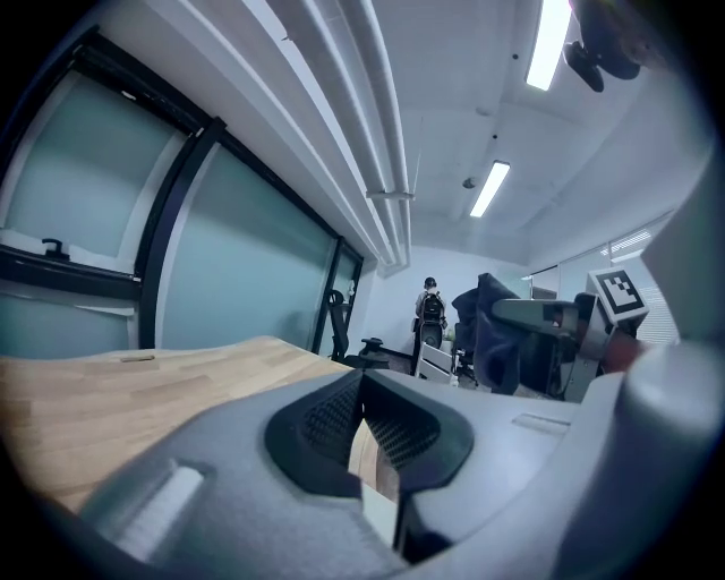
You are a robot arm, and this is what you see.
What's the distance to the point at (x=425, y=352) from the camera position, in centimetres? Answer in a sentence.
Measured from the camera, the point at (x=425, y=352) is 123.6 cm away.
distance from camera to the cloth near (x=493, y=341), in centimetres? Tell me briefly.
The cloth near (x=493, y=341) is at a depth of 16.5 cm.
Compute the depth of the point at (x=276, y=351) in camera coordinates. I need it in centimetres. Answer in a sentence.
From the viewpoint of this photo, the point at (x=276, y=351) is 74.7 cm away.
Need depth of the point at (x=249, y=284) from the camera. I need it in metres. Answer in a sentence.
In this image, the depth of the point at (x=249, y=284) is roughly 1.118 m.
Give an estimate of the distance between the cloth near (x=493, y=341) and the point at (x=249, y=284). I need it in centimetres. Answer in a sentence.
The direct distance between the cloth near (x=493, y=341) and the point at (x=249, y=284) works out to 136.5 cm.
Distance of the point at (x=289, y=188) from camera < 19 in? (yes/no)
No
